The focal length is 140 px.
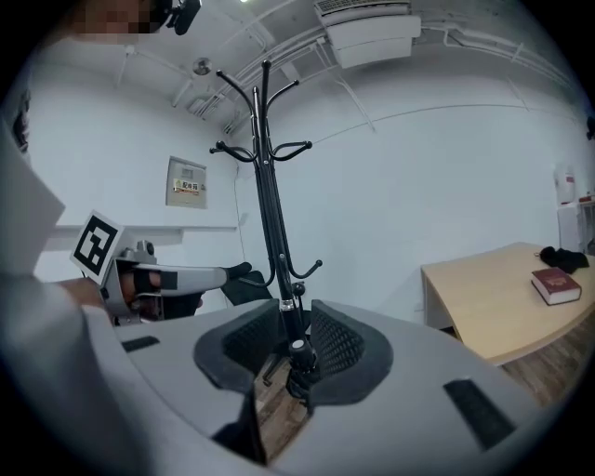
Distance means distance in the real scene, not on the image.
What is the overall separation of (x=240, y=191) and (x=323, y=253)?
1.353 meters

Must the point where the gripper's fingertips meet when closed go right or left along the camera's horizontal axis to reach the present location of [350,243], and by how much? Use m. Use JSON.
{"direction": "right", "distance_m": 0.475}

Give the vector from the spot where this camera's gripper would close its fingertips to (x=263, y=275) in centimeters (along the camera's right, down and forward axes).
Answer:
(-39.1, 44.1, 148.9)

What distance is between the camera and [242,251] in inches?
68.80

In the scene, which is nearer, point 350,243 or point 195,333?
point 195,333

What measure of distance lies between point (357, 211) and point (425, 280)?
2.654 feet

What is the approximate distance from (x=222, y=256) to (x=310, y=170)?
1346 mm

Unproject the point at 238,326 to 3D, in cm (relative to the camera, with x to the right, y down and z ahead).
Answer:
(-3.2, 5.1, 6.6)

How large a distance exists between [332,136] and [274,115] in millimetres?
939

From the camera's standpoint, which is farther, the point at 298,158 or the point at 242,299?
the point at 298,158

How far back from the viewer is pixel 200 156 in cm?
138.4

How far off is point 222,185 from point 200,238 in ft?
2.437

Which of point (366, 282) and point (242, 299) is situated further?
point (242, 299)

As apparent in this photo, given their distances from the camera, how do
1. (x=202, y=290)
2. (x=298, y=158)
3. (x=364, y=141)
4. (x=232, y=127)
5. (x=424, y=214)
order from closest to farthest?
(x=202, y=290)
(x=424, y=214)
(x=364, y=141)
(x=298, y=158)
(x=232, y=127)

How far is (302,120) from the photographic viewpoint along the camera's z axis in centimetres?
137.1

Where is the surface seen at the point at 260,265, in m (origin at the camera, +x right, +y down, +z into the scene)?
(-0.433, 0.375, 1.613)

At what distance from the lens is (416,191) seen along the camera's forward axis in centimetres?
92.4

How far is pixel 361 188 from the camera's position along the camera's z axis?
44.64 inches

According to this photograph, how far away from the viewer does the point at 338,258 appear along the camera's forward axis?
1.222 m

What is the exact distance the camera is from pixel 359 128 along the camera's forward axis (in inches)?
43.73

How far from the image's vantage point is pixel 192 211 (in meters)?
1.254

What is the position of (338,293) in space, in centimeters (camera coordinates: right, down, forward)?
(38.5, 55.1, 121.4)

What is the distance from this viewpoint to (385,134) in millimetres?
1008

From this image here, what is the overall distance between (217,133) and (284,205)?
5.174ft

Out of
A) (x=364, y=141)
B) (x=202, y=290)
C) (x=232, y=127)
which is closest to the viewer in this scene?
(x=202, y=290)

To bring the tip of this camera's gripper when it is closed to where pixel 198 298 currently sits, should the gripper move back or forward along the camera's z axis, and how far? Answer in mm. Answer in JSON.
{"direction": "forward", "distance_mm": 44}

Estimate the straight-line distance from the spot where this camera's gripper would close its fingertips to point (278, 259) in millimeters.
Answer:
221
